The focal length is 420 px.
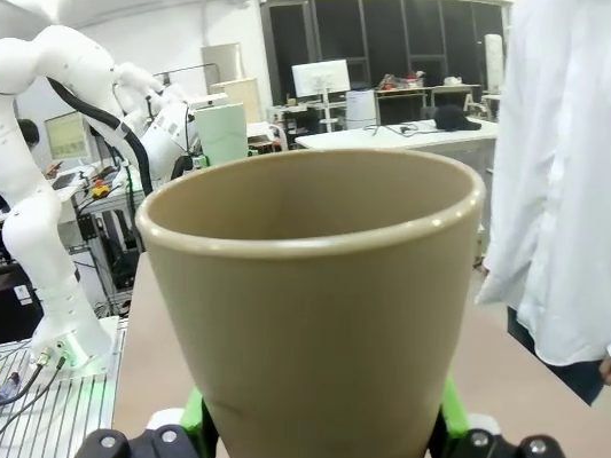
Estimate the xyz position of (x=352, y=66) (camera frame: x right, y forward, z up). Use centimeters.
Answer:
(79.8, 658.2, 275.3)

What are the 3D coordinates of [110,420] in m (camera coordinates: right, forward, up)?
(-0.377, 0.670, -0.367)

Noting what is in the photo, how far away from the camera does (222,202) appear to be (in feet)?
0.386

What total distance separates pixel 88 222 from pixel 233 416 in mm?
2484

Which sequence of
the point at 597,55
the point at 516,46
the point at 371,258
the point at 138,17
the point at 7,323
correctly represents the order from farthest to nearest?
the point at 138,17 > the point at 7,323 > the point at 516,46 > the point at 597,55 > the point at 371,258

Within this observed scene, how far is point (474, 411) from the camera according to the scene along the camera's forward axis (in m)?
0.453

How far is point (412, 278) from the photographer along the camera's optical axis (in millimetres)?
65

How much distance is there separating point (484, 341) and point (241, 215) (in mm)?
564

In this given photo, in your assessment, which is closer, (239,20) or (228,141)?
(228,141)

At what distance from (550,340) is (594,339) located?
8.5 cm

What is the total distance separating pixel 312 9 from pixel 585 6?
21.206 ft

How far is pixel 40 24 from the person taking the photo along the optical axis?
165.46 inches

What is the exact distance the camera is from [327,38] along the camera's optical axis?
631.0cm

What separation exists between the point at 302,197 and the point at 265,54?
262.22 inches

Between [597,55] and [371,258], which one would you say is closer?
[371,258]

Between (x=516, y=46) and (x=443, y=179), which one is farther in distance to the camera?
(x=516, y=46)

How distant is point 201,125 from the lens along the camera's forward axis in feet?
2.161

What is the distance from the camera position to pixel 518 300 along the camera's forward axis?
2.467 feet

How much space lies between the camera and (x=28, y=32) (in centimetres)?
430.4

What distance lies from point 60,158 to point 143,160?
2.625 meters

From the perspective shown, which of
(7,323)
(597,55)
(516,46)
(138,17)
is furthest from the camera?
(138,17)

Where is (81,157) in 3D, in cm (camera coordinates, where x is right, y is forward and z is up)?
(-173.6, 285.1, 57.7)

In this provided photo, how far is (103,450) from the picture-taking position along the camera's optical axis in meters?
0.080
